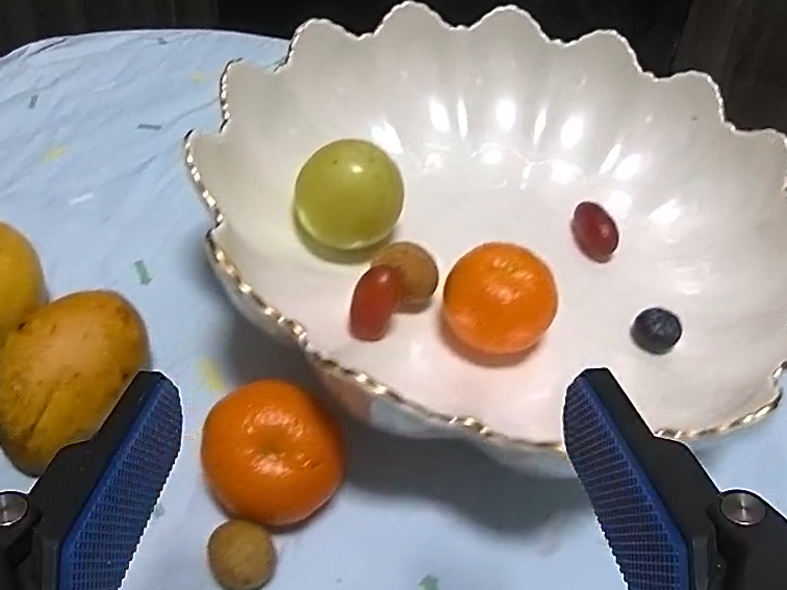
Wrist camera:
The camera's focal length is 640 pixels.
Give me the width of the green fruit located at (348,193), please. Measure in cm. It's about 4.6 cm across.
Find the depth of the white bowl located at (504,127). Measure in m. Roughly 0.363 m.
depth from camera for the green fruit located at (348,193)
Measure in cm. The camera is 26.5 cm from the green fruit located at (348,193).
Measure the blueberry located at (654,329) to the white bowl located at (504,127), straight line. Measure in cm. Roughly 15.6 cm in a straight line.
